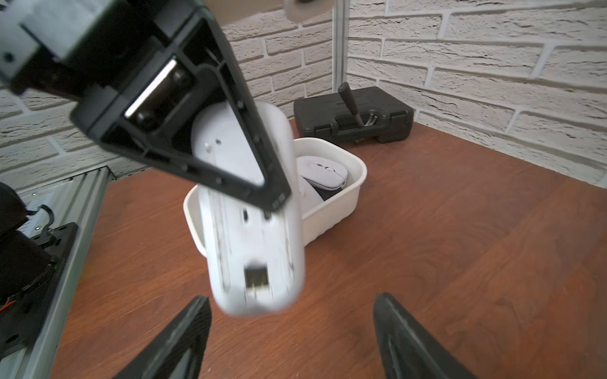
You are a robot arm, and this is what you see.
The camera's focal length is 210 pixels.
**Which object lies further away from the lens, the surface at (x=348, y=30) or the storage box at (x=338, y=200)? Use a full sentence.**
For the surface at (x=348, y=30) versus the storage box at (x=338, y=200), the deeper object is the surface at (x=348, y=30).

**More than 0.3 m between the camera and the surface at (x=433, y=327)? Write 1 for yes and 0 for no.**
0

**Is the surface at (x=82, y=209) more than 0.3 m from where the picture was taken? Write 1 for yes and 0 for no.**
1

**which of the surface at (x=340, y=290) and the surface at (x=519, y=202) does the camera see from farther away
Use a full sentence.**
Of the pair the surface at (x=340, y=290) and the surface at (x=519, y=202), the one farther out is the surface at (x=519, y=202).

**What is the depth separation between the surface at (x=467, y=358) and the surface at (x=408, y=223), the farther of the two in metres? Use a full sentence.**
Taking the surface at (x=467, y=358) as the reference, the surface at (x=408, y=223) is farther away by 0.118 m.

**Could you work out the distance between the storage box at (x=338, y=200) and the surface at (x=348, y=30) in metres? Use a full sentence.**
The segment joining the storage box at (x=338, y=200) and the surface at (x=348, y=30) has a length of 0.638 m.

